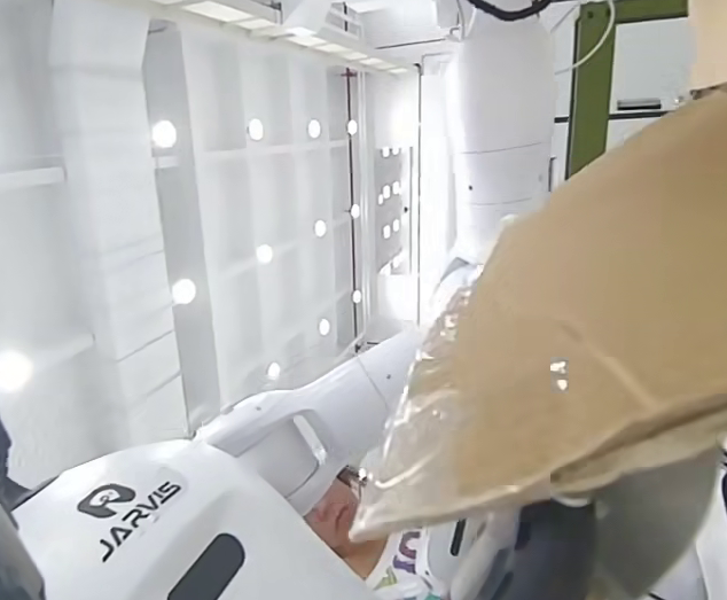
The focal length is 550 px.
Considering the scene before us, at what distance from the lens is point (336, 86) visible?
24.889 ft

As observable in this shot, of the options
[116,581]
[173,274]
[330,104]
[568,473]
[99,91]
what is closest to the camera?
[568,473]

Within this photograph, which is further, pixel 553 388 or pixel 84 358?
pixel 84 358

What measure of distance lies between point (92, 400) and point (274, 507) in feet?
16.239

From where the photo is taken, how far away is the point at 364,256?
780.2cm

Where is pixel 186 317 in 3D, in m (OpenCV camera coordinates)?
(-1.909, 0.170, 5.623)

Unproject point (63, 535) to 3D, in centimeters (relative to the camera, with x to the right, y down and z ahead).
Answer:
(-17.3, 13.6, 28.8)

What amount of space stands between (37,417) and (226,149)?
10.911 ft

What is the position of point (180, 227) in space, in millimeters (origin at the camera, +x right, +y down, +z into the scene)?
(-1884, -748, 5383)

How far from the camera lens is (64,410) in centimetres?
441.0

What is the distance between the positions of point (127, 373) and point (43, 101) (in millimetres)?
2464

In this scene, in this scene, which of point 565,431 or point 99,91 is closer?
point 565,431

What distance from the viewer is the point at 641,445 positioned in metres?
0.076

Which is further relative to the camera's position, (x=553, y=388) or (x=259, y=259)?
(x=259, y=259)

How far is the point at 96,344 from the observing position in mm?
4635

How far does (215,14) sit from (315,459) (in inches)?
230.66

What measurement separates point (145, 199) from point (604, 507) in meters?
5.365

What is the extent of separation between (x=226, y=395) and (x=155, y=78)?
3.448 meters

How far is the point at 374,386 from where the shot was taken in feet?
1.858

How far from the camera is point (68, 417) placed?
4435mm

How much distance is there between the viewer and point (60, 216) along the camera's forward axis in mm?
4319

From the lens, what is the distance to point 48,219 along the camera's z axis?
4.224 metres

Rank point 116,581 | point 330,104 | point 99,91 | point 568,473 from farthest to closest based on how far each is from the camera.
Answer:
point 330,104 > point 99,91 > point 116,581 > point 568,473
